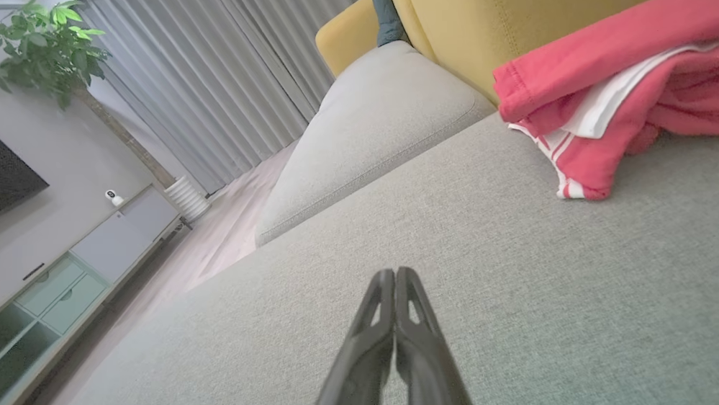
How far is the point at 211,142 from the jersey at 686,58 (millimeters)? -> My estimate is 4402 millimeters.
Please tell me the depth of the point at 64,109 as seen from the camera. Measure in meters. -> Around 3.154 meters.
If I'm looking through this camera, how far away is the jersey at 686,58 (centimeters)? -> It's 17.7 centimeters away.
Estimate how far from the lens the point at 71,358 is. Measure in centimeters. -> Looks like 220.6 centimeters.
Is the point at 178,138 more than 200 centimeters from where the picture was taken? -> yep
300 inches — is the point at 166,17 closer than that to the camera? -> yep
